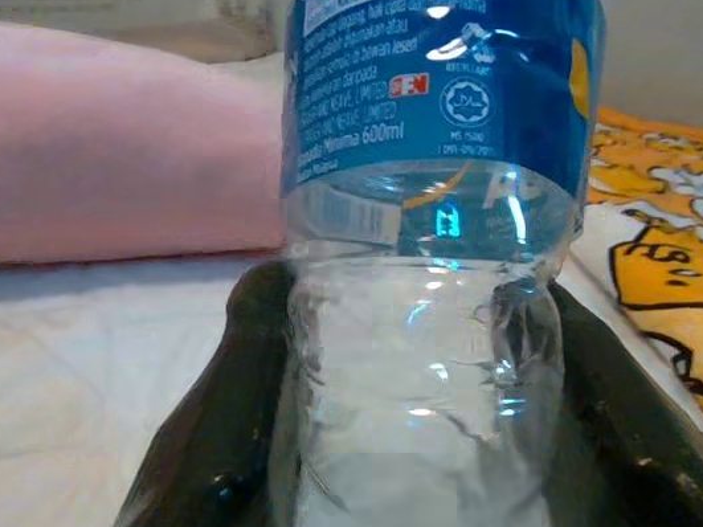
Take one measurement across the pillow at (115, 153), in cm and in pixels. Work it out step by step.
True size ≈ 15.3 cm
Endpoints: (115, 43), (115, 258)
Size in the image = 258 - 43 = 215 px
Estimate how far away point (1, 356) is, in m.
0.314
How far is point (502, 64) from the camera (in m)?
0.071
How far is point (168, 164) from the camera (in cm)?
35.4
